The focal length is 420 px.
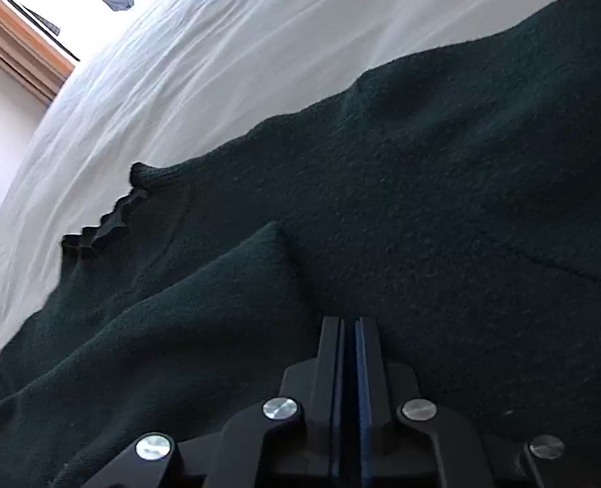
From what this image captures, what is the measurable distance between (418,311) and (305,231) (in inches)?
2.26

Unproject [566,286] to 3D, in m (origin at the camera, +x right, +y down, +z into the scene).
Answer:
(0.064, 0.011, 0.087)

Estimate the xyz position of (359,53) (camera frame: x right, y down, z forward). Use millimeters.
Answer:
(30, -102, 205)

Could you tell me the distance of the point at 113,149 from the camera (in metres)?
0.369

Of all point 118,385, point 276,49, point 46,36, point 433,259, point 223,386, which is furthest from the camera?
point 46,36

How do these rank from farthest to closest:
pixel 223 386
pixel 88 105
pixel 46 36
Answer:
pixel 46 36 → pixel 88 105 → pixel 223 386

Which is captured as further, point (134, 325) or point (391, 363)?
point (134, 325)

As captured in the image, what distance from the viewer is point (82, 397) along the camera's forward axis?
180 mm

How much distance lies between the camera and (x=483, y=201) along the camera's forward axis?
0.111 meters

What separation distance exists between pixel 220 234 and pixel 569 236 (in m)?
0.142

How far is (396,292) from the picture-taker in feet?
0.385

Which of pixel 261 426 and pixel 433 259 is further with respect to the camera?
pixel 433 259

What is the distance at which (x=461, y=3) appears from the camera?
0.585 feet

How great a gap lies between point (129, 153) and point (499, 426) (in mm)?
343

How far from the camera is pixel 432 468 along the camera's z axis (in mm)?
62

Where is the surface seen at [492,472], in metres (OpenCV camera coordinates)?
(0.031, 0.039, 0.057)

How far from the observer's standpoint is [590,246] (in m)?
0.086

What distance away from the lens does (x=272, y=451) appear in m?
0.069

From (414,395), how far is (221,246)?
12.0 centimetres

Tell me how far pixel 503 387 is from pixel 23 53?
95.91 inches

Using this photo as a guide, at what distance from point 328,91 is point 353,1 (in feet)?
0.317

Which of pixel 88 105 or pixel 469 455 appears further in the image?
pixel 88 105

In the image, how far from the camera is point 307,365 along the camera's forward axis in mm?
97
